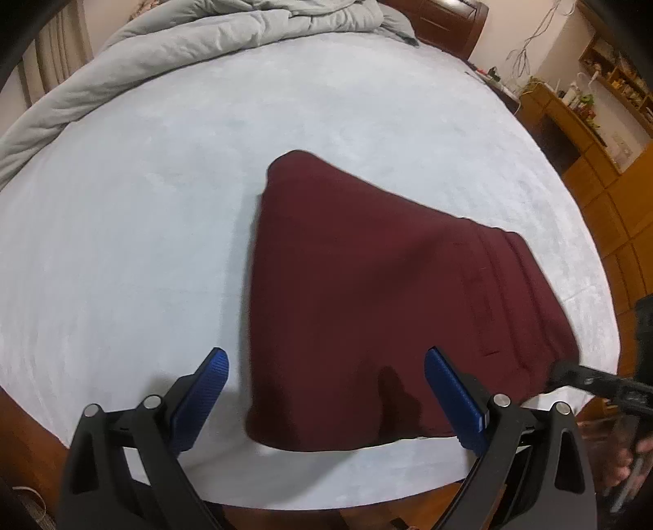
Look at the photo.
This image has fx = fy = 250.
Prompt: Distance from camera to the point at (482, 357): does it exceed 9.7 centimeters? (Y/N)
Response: Y

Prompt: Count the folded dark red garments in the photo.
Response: There is one folded dark red garment.

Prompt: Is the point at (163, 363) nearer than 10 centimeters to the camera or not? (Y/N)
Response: N

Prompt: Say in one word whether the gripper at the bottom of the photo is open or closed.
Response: Open

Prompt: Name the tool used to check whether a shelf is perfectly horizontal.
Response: A spirit level

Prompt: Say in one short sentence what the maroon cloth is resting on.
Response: The maroon cloth is on the bed.

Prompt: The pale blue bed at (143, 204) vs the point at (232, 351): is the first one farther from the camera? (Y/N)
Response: Y

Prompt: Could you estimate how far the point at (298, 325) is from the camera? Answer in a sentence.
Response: I'd say 13.5 centimeters.

